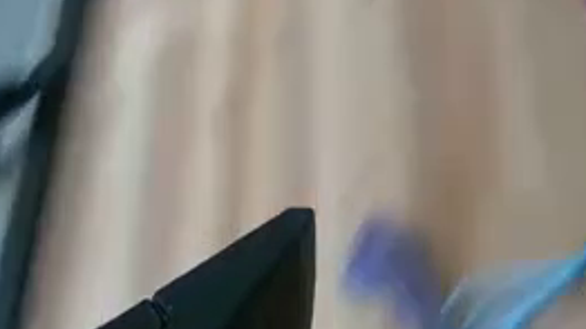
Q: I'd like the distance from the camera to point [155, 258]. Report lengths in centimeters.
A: 47.6 centimeters.
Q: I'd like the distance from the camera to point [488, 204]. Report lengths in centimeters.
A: 40.6 centimeters.
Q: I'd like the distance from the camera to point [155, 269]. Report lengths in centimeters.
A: 47.1 centimeters.
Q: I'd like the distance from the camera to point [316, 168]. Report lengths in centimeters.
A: 46.2 centimeters.
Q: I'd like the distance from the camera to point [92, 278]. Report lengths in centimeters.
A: 48.5 centimeters.
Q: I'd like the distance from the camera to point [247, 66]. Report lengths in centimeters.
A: 52.7 centimeters.
